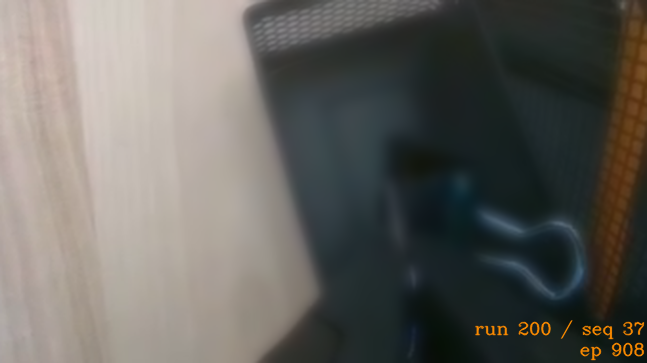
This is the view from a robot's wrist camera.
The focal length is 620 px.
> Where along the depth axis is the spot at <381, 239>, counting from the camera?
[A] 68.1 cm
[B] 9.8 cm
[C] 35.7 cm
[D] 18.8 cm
[B]
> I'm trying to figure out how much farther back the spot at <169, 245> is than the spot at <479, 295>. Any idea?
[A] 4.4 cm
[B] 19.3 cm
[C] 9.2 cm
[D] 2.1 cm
[C]
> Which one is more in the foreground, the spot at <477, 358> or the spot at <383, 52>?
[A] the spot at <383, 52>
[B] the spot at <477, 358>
[B]
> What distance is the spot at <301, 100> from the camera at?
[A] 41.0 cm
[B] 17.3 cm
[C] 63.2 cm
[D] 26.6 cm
[B]
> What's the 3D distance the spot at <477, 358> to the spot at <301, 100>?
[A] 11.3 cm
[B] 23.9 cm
[A]
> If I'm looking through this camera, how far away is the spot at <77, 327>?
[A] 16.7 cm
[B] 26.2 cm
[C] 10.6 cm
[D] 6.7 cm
[A]
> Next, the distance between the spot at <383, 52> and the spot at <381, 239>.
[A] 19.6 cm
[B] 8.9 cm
[B]
